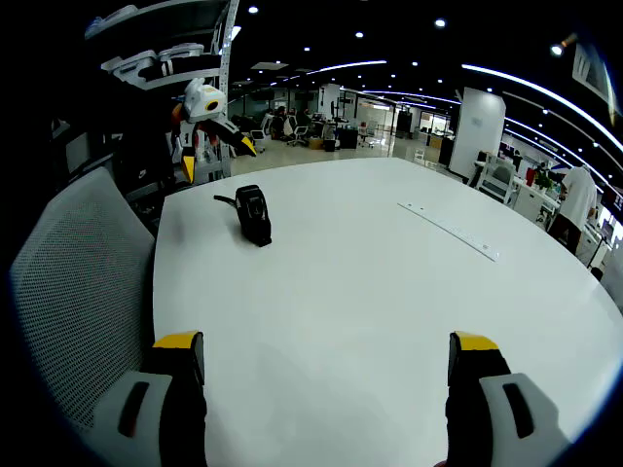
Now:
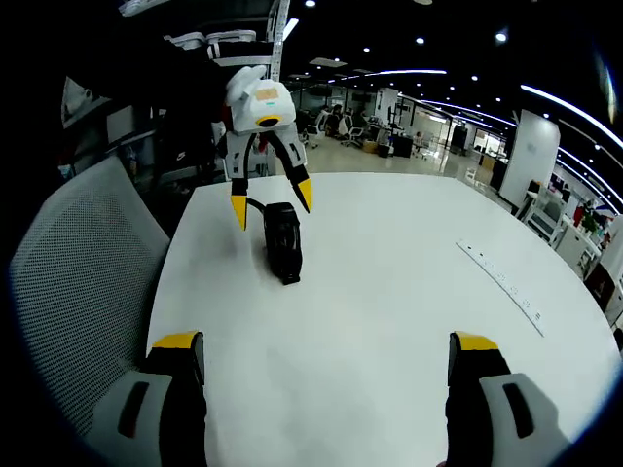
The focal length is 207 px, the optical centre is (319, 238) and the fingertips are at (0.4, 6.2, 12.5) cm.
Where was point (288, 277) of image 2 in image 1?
[262, 241]
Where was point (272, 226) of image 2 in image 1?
[244, 203]
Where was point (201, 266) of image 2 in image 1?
[187, 260]
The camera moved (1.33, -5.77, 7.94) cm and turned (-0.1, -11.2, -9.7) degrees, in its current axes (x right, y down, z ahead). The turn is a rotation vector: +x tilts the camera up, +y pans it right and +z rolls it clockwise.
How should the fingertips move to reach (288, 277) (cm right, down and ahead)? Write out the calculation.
Match in image 1: (262, 241)
Lens distortion: small
Corrected for the turn = (262, 241) rotated by (0.1, 11.2, 9.7) degrees = (304, 235)
Disparity in y = 235 - 277 = -42 px
Pixels from centre = 235 - 238 = -3 px
Depth = (focal length · move down - pixels from centre · move ahead) / disparity = (207 · (-5.77) - (-3) · 7.94) / (-42) = (-1194.39 - (-23.82)) / (-42) = -1170.57 / (-42) = 27.9 cm
Right of the camera = (x - centre x) · depth / focal length = (288 - 319) · 27.9 / 207 = -4.2 cm
Down from the camera = (y - centre y) · depth / focal length = (277 - 238) · 27.9 / 207 = 5.3 cm
Offset = (right, down, depth) - fingertips = (-4.2, 5.3, 27.9) - (0.4, 6.2, 12.5) = (-4.6, -0.9, 15.4) cm
Would closing now pinch that exact spot? no
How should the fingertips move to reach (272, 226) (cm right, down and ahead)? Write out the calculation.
Match in image 1: (244, 203)
Lens distortion: too large to triangulate
Depth ≈ 26.4 cm
Right of the camera ≈ -6.1 cm
Down from the camera ≈ -1.7 cm
Offset = (right, down, depth) - fingertips = (-6.1, -1.7, 26.4) - (0.4, 6.2, 12.5) = (-6.5, -7.9, 13.9) cm
Would closing now pinch that exact spot? no
